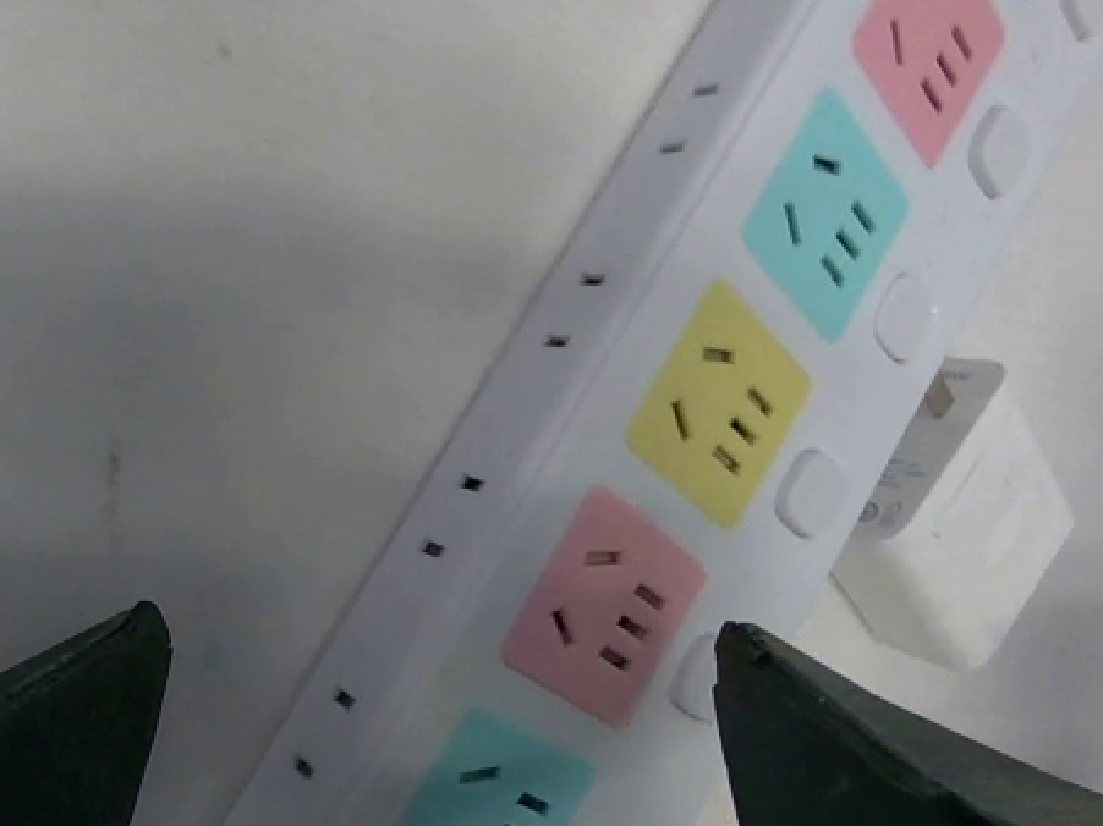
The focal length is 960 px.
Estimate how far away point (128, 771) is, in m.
0.136
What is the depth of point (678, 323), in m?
0.162
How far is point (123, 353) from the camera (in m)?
0.146
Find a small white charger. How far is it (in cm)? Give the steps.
Location: (964, 519)
Endpoints: (899, 648), (1022, 417)
Span in pixels = sqrt((1022 - 899)**2 + (648 - 417)**2) = 262 px
Actual span ~ 6.2 cm
Depth = focal length * actual span / span in pixels = 960 * 6.2 / 262 = 22.7 cm
